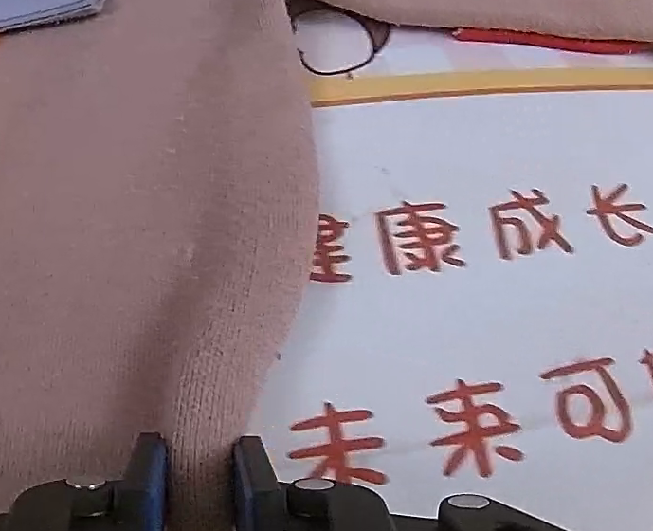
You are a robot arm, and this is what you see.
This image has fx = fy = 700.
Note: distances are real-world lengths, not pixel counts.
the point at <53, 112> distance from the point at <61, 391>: 11.1 centimeters
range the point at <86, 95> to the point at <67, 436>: 13.3 centimeters
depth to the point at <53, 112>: 23.5 centimeters
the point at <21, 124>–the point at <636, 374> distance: 21.8 centimeters
